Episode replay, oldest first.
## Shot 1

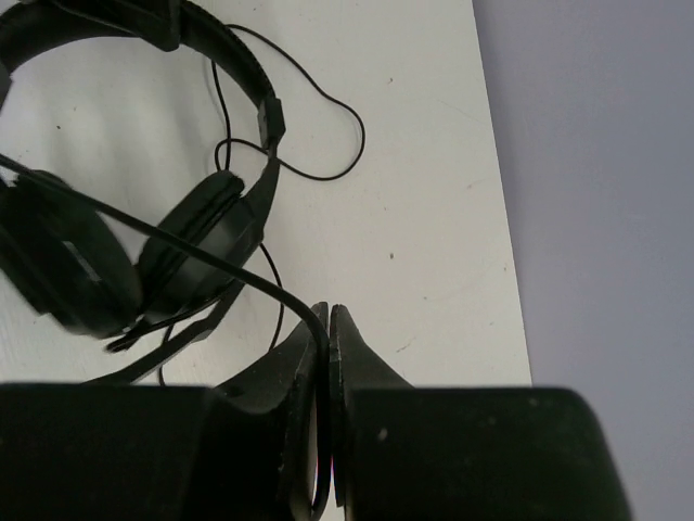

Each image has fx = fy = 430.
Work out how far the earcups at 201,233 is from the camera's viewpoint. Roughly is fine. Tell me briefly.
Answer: Looking through the camera, the earcups at 201,233 is about 227 millimetres away.
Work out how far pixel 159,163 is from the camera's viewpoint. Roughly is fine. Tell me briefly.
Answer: The depth of pixel 159,163 is 368 millimetres.
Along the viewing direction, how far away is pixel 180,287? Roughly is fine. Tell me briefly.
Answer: Pixel 180,287 appears at a camera distance of 221 millimetres.
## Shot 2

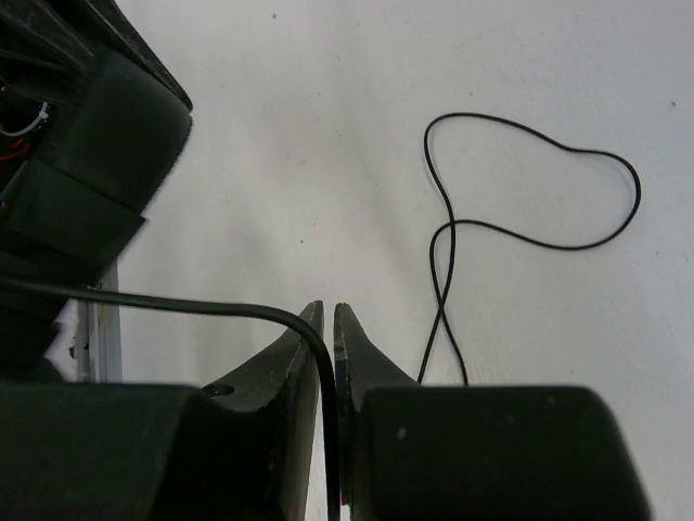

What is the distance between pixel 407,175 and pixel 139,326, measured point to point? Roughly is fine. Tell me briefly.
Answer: The 3D distance between pixel 407,175 and pixel 139,326 comes to 282 millimetres.
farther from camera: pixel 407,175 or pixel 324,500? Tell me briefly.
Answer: Out of pixel 407,175 and pixel 324,500, the one further from the camera is pixel 407,175.
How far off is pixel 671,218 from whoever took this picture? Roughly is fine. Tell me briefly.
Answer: The z-distance from the camera to pixel 671,218 is 332 millimetres.
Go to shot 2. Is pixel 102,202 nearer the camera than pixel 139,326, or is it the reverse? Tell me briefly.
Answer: Between pixel 102,202 and pixel 139,326, the lens is nearest to pixel 102,202.
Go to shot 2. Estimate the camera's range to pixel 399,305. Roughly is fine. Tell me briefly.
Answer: Relative to the camera, pixel 399,305 sits at a depth of 351 millimetres.
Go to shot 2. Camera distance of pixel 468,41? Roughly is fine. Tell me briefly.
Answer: Pixel 468,41 appears at a camera distance of 420 millimetres.
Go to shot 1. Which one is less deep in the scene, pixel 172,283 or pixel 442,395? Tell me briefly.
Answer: Comparing pixel 172,283 with pixel 442,395, the nearer to the camera is pixel 442,395.
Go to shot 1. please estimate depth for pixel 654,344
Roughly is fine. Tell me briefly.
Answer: The camera is separated from pixel 654,344 by 494 millimetres.
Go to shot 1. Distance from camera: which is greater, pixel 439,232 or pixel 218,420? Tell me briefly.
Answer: Looking at pixel 439,232 and pixel 218,420, the one further back is pixel 439,232.
